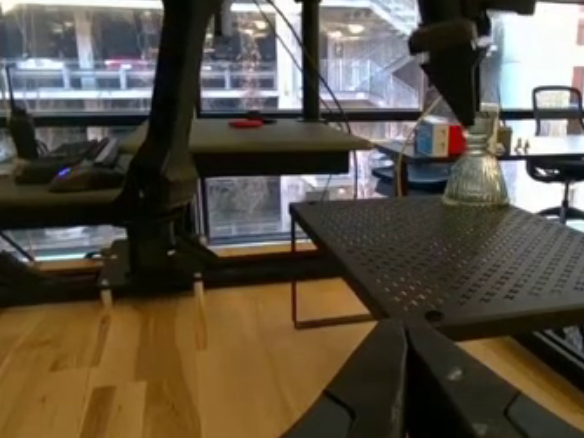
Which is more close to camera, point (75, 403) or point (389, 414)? point (389, 414)
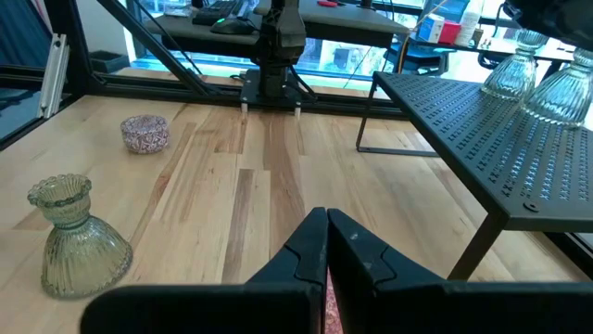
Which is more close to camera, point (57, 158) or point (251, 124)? point (57, 158)
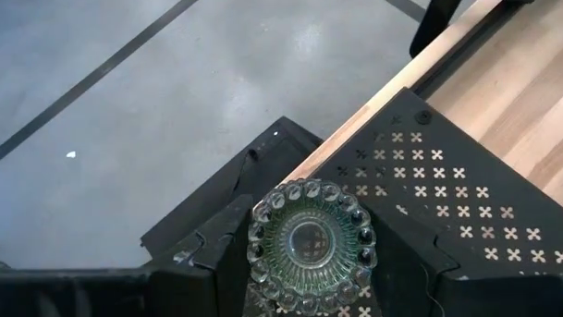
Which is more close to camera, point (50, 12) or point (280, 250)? point (280, 250)
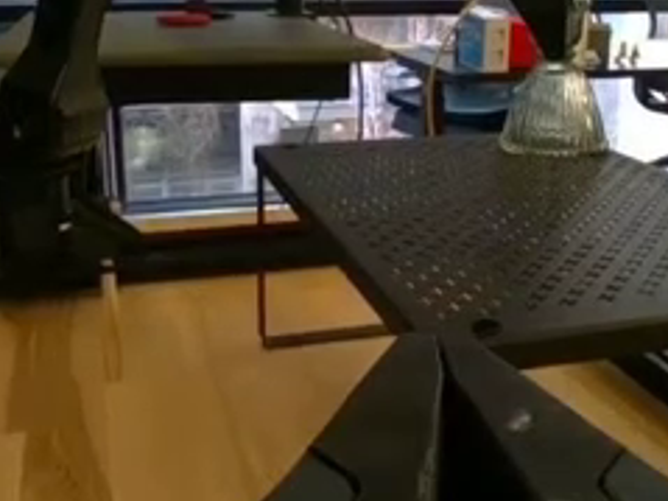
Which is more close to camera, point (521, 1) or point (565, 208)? point (565, 208)
